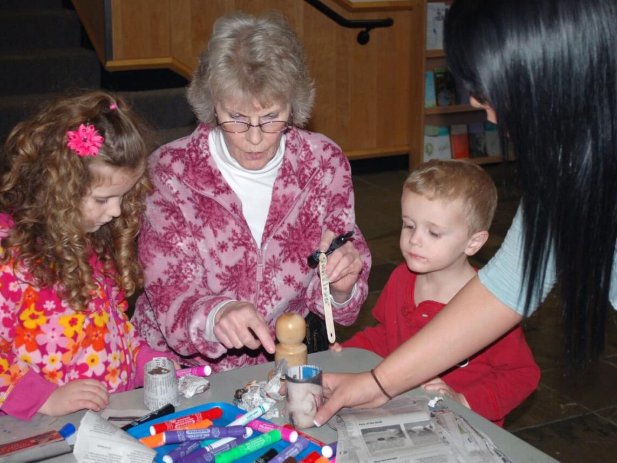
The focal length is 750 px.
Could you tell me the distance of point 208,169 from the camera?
1932 mm

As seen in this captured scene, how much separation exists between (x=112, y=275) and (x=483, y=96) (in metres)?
1.02

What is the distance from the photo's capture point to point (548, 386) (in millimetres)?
3224

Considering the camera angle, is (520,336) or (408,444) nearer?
(408,444)

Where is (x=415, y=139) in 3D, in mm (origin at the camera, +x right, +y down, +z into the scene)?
(903, -771, 6296)

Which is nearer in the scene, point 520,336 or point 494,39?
point 494,39

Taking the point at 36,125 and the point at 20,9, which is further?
the point at 20,9

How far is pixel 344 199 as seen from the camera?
6.84 feet

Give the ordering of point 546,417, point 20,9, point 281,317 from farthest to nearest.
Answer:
point 20,9 → point 546,417 → point 281,317

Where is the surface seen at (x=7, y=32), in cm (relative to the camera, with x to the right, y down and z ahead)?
(-188, -124, 468)

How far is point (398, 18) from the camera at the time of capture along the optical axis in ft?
19.8

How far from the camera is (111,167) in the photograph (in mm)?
1720

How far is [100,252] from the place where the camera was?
72.8 inches

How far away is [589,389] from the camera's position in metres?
3.20

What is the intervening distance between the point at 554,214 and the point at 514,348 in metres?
0.64

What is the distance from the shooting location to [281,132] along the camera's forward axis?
1913 mm

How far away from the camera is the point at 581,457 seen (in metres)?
2.73

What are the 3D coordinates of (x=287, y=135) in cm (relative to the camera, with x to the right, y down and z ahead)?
(-6, -26, 206)

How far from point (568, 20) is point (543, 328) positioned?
2.79 m

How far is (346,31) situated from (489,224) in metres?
4.17

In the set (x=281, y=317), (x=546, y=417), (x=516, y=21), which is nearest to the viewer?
(x=516, y=21)

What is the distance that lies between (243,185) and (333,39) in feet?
13.4

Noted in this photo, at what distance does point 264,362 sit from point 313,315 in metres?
0.19
